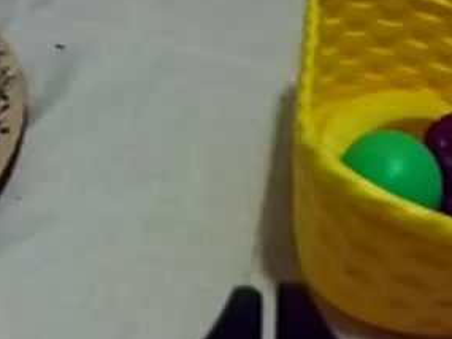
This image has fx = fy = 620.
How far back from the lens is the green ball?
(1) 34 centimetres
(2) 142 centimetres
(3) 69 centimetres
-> (1)
